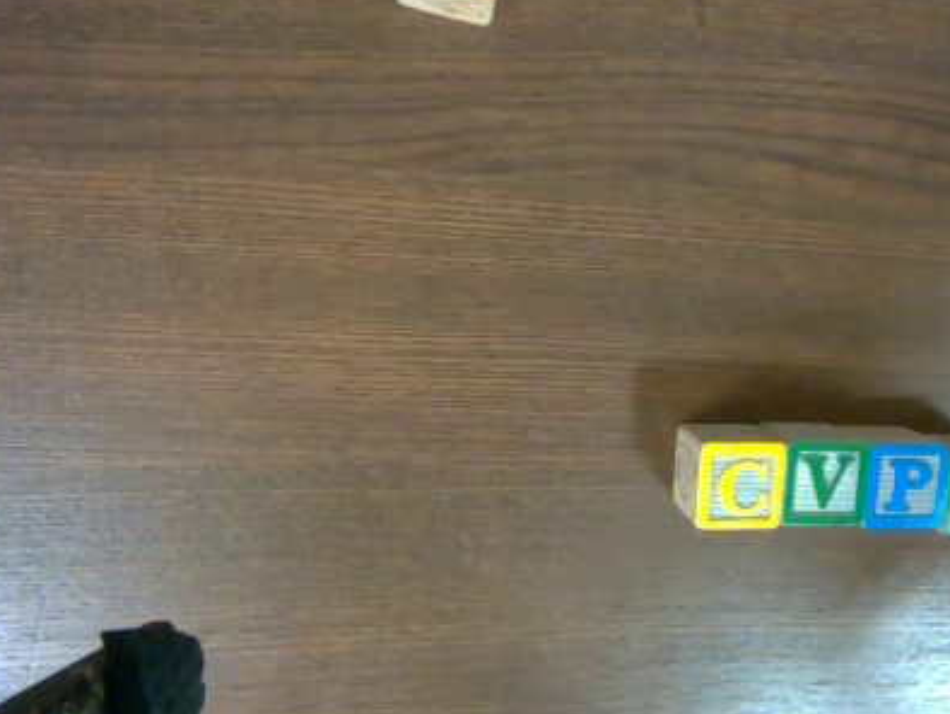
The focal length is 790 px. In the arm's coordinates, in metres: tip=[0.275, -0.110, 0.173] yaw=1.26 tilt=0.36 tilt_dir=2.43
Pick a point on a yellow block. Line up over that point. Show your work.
Yellow block: at (743, 466)
Where the gripper would land: (508, 414)
Gap right in the image ~ 0.076 m
Gap up in the image ~ -0.013 m
Image right, in the arm's axes = (cos(yaw), sin(yaw)) = (cos(1.26), sin(1.26)) = (0.306, 0.952)
Image up, in the arm's axes = (-sin(yaw), cos(yaw)) = (-0.952, 0.306)
Move = gap right * image right + gap up * image up = 0.076 * (0.306, 0.952) + (-0.013) * (-0.952, 0.306) = (0.036, 0.068) m
New position = tip + move = (0.275, -0.110) + (0.036, 0.068) = (0.311, -0.042) m
Distance to move = sqrt(0.036**2 + 0.068**2) = 0.077 m
Lined up before moving (within 0.02 m)? 0.077 >= 0.02, so no
